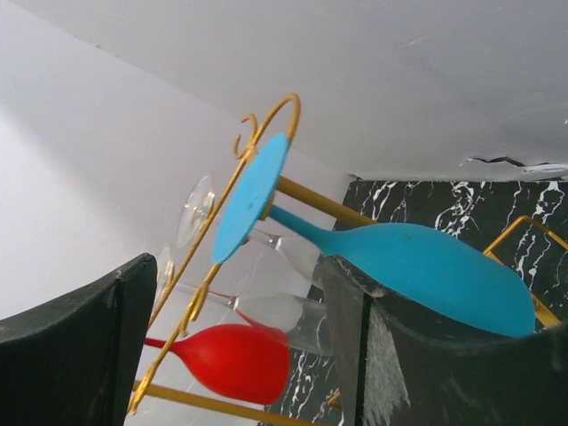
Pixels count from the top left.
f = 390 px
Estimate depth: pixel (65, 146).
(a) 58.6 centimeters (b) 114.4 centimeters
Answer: a
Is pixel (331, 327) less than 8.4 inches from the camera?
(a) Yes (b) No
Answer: a
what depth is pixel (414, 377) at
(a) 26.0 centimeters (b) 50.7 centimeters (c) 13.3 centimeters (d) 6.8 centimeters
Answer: d
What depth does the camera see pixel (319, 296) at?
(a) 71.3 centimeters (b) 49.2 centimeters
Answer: a
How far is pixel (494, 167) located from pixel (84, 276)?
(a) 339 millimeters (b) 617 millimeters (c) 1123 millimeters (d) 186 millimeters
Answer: b
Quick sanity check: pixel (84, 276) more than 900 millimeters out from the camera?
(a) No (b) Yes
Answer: a
